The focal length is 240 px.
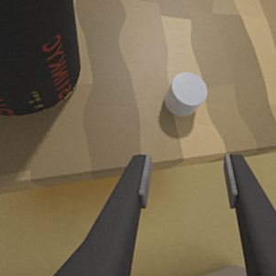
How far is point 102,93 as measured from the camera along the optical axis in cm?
17.4

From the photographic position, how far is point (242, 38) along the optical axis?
0.213 meters

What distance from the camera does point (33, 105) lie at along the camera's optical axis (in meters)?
0.149

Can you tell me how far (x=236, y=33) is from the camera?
8.40 inches

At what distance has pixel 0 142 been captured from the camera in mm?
156

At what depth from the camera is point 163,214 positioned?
94.4 cm

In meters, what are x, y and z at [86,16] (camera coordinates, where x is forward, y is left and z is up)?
(0.191, 0.039, 0.094)

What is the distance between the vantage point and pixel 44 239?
87.3 cm

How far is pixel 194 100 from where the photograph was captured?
0.160m

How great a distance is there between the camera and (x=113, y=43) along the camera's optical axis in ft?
0.616
